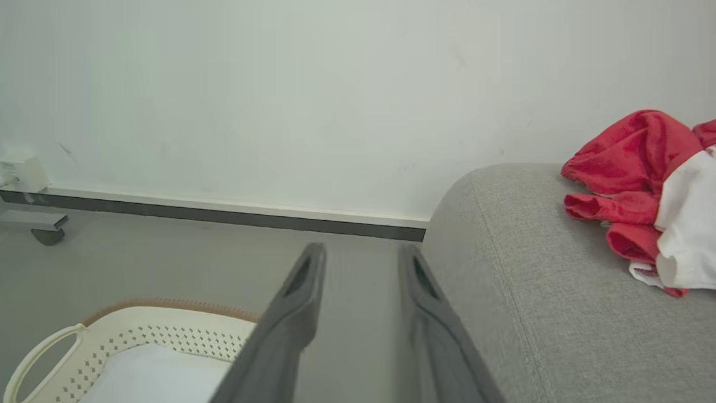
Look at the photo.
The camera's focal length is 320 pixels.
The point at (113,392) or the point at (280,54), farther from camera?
The point at (280,54).
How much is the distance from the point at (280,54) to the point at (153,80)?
Roughly 282 mm.
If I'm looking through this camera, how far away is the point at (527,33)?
Roughly 552 mm.
